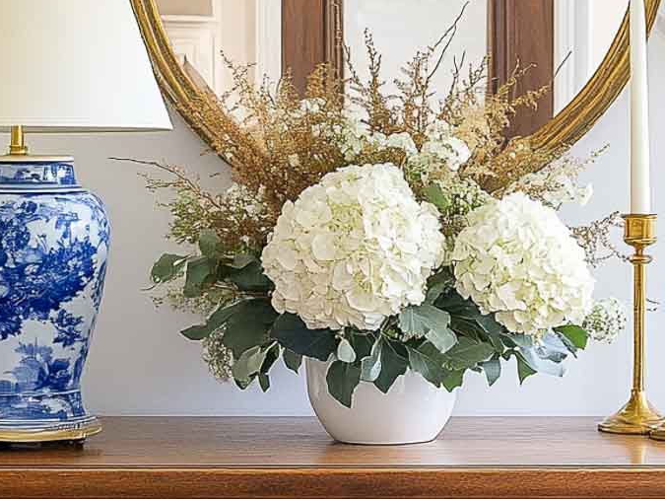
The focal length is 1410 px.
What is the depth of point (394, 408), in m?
1.671
